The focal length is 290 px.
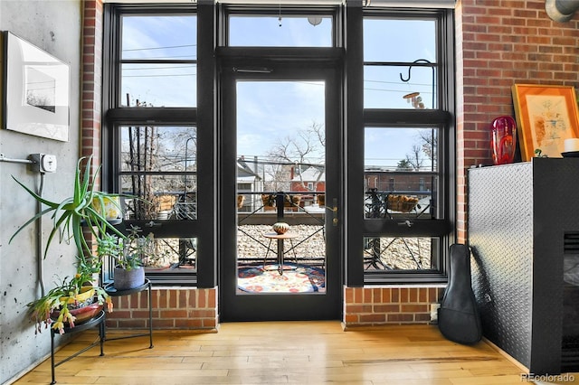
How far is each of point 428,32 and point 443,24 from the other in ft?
0.40

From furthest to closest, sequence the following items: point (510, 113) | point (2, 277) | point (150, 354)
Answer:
point (510, 113), point (150, 354), point (2, 277)

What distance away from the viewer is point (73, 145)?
2.08 meters

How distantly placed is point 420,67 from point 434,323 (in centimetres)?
204

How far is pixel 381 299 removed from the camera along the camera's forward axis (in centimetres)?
224

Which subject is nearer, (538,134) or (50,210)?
(50,210)

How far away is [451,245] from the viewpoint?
6.95 feet

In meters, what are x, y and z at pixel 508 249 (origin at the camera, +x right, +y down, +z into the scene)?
(1.37, 0.36, 1.83)

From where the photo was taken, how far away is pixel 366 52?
2383 millimetres

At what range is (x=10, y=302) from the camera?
161 centimetres

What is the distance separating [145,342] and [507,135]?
2.88 metres

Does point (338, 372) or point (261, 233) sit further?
point (261, 233)

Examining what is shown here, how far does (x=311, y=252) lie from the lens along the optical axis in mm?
2512

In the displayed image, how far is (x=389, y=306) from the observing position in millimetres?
2246

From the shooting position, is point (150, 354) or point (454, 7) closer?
point (150, 354)

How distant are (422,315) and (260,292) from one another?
4.21ft

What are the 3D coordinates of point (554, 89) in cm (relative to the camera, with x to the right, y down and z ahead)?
(200, -78, 221)

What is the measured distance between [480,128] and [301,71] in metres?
1.44

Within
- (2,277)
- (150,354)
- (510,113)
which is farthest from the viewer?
(510,113)

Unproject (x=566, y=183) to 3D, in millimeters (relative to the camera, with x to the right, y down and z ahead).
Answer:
(1587, -54, 1674)

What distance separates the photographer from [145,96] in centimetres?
232

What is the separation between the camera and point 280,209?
8.00 feet

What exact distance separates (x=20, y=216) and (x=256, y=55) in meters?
1.86
